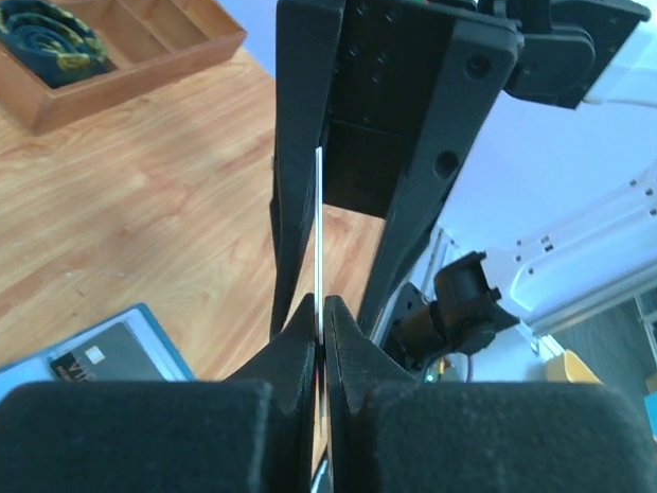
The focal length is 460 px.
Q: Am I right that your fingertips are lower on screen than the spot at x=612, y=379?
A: no
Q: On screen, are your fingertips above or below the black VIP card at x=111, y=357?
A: above
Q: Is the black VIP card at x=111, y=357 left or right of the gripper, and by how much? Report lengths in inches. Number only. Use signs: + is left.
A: 5.9
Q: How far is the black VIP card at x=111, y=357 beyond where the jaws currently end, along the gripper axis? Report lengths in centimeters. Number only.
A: 5.8
